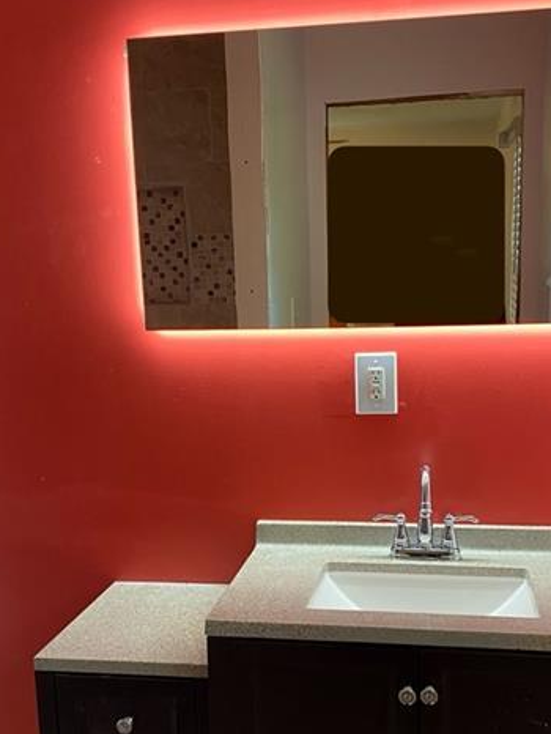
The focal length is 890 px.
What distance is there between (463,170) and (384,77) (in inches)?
10.4

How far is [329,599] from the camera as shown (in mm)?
1848

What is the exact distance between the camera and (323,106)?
2004 millimetres

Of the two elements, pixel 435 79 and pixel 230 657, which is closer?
pixel 230 657

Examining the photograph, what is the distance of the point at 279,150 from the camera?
2004 mm

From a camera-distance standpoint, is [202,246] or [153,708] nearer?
[153,708]

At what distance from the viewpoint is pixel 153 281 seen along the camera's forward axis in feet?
6.76

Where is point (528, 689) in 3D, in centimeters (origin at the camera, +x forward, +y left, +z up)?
(151, -44, -57)

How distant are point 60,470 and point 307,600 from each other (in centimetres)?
79

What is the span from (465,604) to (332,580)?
287 millimetres

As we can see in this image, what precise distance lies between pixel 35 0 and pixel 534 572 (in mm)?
1686

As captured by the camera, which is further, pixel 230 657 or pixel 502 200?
pixel 502 200

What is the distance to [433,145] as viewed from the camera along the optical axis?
6.38 ft

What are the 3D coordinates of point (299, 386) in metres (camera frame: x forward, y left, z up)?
(2.05, -0.06, -0.05)

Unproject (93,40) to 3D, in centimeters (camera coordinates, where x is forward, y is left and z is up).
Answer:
(208, 41, 73)

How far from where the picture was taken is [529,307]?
1.92 metres

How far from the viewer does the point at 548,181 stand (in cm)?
191

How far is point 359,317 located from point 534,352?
39 centimetres

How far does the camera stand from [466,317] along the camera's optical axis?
6.38 ft

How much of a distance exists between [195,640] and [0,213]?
3.63 ft

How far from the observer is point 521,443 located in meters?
1.97
